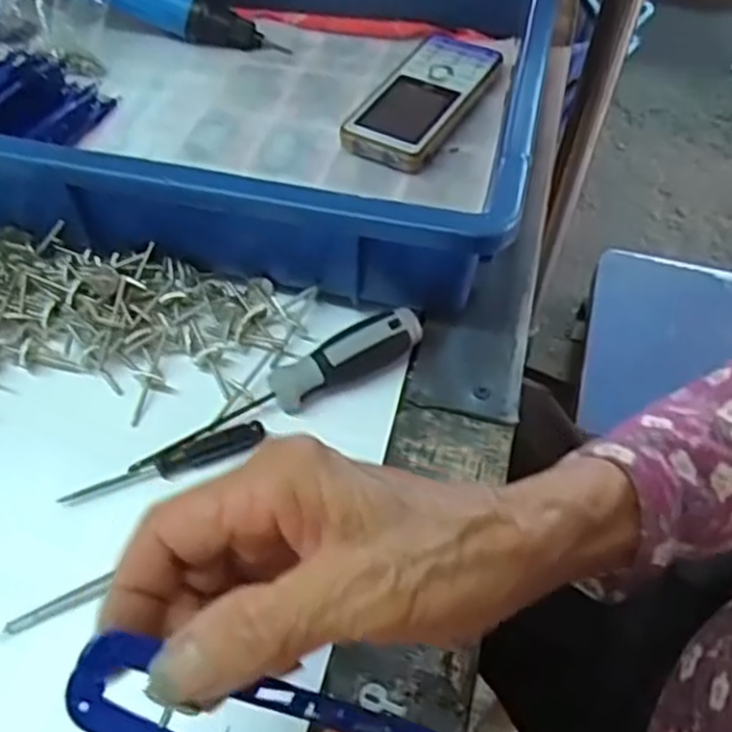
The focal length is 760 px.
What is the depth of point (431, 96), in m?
0.47
